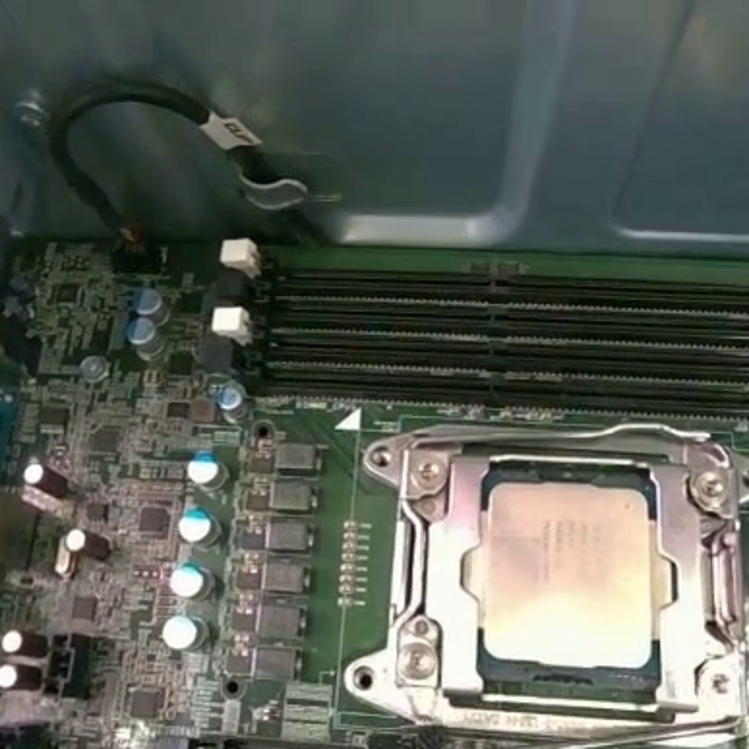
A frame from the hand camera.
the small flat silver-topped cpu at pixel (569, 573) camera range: 181 millimetres
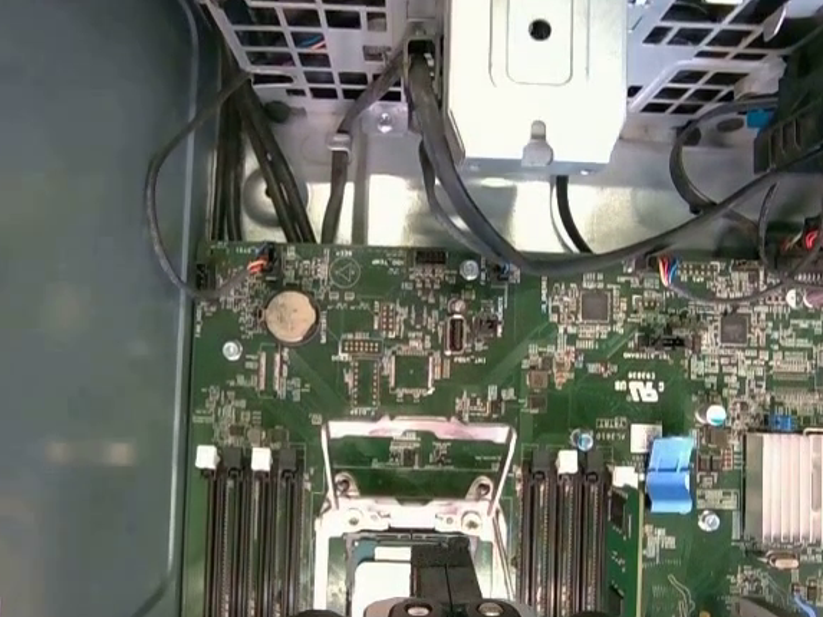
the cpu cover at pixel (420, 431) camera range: 229 millimetres
